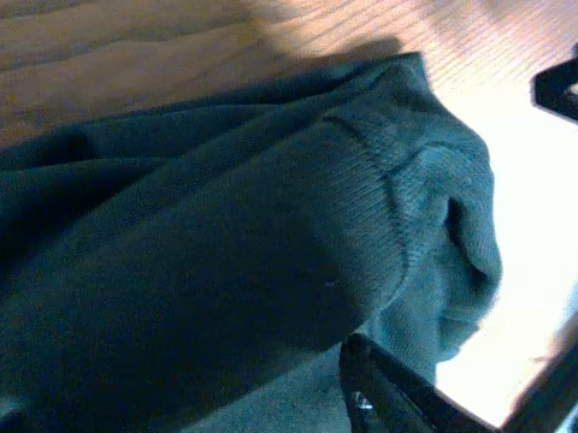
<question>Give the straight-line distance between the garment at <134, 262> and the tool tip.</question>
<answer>Distance is 1.3 inches.</answer>
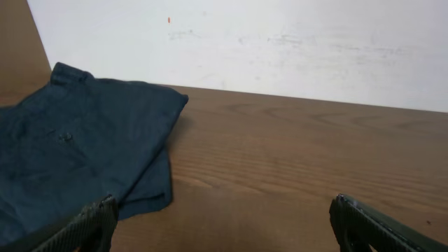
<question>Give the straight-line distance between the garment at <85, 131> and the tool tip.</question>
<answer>Distance is 12.8 inches.</answer>
